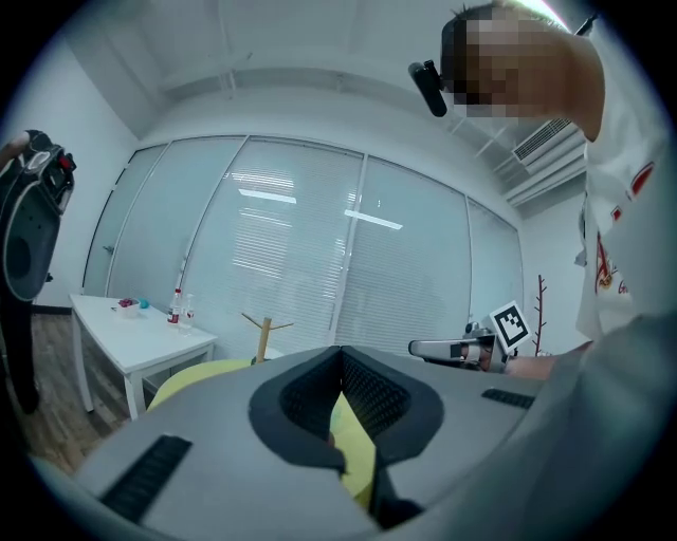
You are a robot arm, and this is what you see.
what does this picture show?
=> a wide fisheye shot of an office-like room seen past a gripper's dark jaws, with a person on the right and a white table on the left.
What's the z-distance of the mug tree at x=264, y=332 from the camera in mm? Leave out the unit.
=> 406
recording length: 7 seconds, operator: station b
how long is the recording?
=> 7 seconds
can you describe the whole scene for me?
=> it's a fisheye view from a gripper in a bright room with frosted glass panels and blinds along the back. a white table with a couple of bottles and some small items stands on the left, and a person in a white top with a blurred face leans in on the right. the dark gripper jaws fill the bottom middle, with a yellow-green surface behind them.
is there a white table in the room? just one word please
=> yes
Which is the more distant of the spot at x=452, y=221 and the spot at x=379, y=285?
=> spot at x=452, y=221
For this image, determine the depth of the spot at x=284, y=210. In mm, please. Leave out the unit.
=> 1047
